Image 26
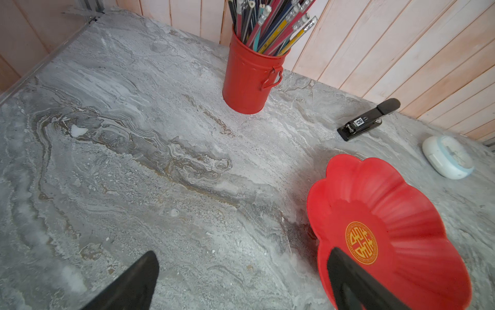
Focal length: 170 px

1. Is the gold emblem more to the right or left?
Right.
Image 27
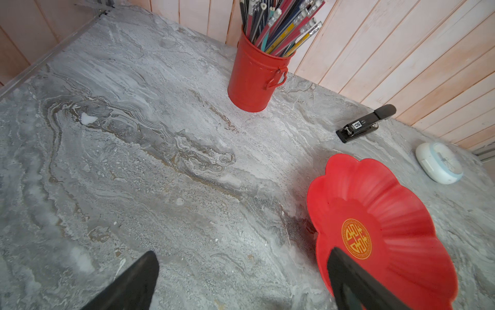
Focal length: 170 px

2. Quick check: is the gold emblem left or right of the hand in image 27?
Right.
